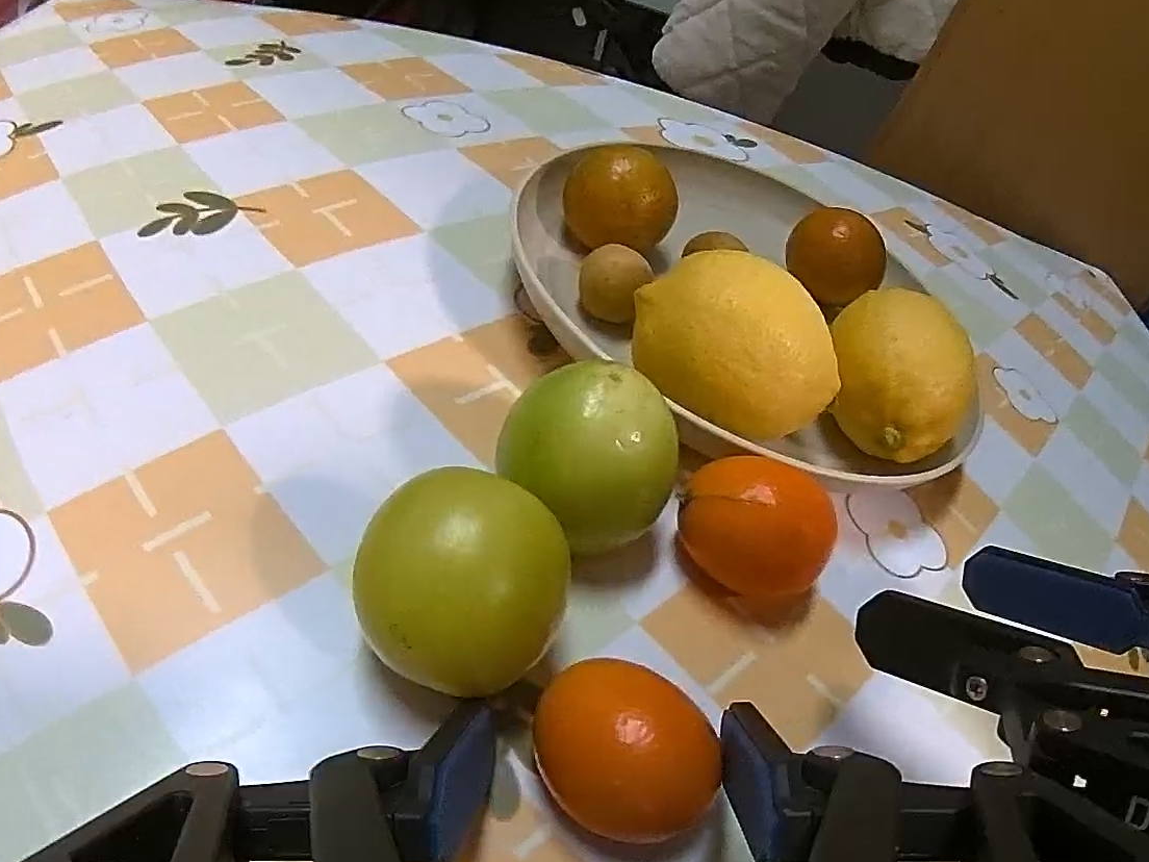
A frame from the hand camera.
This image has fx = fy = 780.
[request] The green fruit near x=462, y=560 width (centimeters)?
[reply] 4.4 centimeters.
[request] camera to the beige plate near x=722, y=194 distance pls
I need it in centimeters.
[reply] 33.3 centimeters.
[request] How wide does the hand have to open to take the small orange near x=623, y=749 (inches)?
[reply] 1.6 inches.
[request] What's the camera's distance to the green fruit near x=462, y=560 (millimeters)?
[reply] 147 millimeters.
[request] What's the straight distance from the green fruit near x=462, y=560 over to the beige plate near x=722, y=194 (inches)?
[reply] 10.3 inches.
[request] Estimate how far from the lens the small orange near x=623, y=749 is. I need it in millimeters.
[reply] 139 millimeters.
